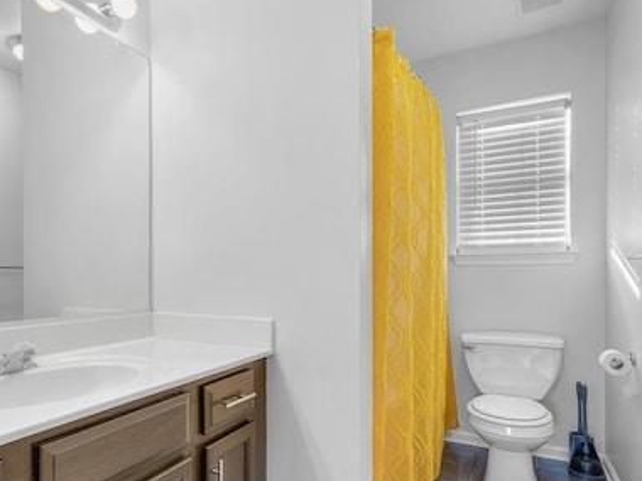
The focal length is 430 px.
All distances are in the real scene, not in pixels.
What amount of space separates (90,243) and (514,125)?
2.47 m

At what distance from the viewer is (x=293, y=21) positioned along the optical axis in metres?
1.49

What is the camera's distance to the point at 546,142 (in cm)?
270

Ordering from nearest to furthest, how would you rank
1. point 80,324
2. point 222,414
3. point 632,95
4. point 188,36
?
1. point 222,414
2. point 80,324
3. point 188,36
4. point 632,95

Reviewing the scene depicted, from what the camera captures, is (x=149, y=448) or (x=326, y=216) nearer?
(x=149, y=448)

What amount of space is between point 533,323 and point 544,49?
159cm

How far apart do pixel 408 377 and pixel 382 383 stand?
0.67ft

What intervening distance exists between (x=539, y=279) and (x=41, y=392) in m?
2.54

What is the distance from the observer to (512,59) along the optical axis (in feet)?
9.11

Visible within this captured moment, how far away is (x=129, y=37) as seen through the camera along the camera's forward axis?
5.55 ft

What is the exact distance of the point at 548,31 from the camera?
271 cm

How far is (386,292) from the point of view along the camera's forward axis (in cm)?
150

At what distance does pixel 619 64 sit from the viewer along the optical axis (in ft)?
7.60

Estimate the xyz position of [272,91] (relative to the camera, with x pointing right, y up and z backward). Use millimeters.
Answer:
(-175, 503, -1499)

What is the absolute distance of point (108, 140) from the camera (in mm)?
1631

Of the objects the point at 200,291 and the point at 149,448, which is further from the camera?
the point at 200,291

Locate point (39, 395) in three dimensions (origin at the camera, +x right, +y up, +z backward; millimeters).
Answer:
(-779, -430, -1080)

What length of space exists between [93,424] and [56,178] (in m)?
0.98

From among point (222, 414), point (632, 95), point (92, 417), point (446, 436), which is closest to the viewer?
point (92, 417)

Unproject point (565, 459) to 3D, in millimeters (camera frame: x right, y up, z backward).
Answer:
(1371, -1259, -2491)

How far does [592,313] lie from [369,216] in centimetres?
176

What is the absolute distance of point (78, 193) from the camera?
152 cm

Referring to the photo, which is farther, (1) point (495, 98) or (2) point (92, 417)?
(1) point (495, 98)
